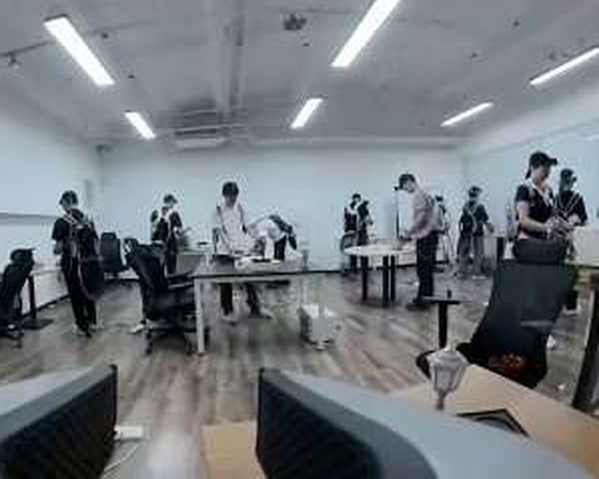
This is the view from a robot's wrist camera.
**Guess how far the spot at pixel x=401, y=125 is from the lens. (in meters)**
I'd estimate 6.637 meters.

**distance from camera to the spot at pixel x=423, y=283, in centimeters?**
435.9 centimeters or so.

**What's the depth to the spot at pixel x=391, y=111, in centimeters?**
It's roughly 655.9 centimeters from the lens.

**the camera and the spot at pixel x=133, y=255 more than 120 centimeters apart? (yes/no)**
yes

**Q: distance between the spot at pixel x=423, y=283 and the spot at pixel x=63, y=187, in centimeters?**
Roughly 585.6 centimeters in a straight line.

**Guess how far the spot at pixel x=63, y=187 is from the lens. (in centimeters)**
Looks like 402.4 centimeters.

